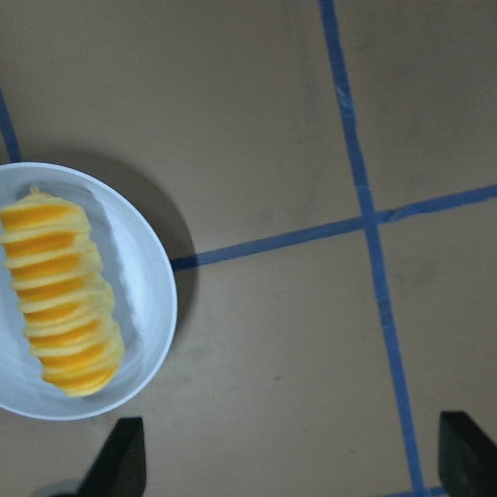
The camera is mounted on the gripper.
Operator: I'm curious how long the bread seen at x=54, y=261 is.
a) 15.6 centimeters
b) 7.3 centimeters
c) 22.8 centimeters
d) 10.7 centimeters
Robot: a)
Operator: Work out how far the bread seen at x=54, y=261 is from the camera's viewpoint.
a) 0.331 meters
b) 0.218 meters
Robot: a)
